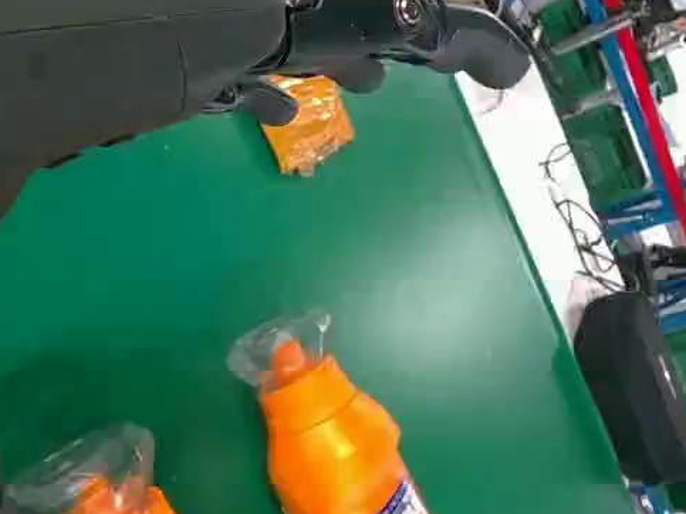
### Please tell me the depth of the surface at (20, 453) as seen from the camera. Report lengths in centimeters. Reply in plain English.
Roughly 25.9 cm from the viewpoint.

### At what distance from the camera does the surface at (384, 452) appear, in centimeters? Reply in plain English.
35.8 cm.

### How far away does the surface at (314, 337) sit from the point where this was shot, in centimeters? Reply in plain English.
Close to 35.9 cm.

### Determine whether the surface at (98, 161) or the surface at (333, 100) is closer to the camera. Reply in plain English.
The surface at (98, 161).

